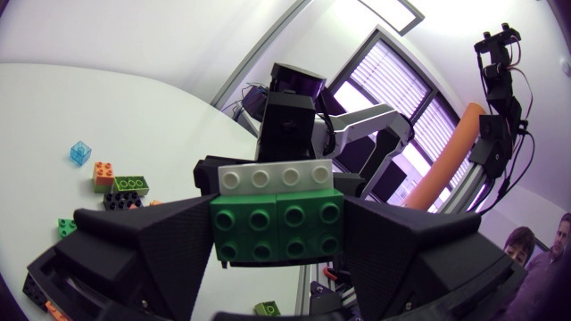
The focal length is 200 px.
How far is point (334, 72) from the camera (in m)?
2.207
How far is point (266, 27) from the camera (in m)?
1.296
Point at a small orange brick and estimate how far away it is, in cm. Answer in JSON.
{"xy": [105, 171], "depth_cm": 22.6}
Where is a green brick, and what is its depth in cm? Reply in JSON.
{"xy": [282, 222], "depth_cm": 9.7}
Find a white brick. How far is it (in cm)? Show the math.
Pixel: (278, 176)
Endpoints: (218, 181), (331, 174)
Apparent size = √((331 − 218)² + (181 − 174)²) = 113 px
Actual size ≈ 6.5 cm
Depth = focal length × actual size ÷ apparent size = 200 × 6.5 ÷ 113 = 11.5 cm
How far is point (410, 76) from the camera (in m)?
2.191
